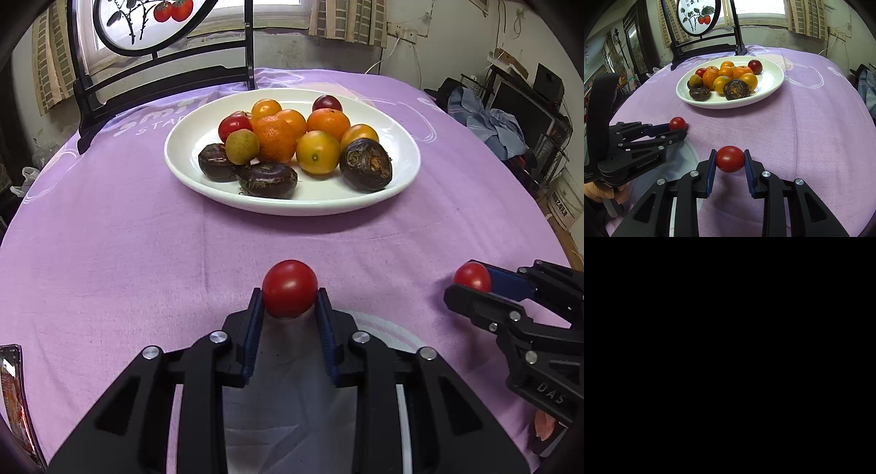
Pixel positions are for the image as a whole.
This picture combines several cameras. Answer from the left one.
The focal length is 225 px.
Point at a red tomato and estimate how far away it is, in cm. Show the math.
Position in the image: (290, 287)
Opposite edges: (290, 259), (290, 318)
Size in pixels = 318 − 259 = 59 px
True size ≈ 3.0 cm
Depth = focal length × true size / size in pixels = 225 × 3.0 / 59 = 11.4 cm
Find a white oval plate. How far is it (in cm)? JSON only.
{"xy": [401, 186], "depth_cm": 14.0}
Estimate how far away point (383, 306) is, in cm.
12.8
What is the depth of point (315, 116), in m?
0.198
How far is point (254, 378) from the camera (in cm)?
10.3
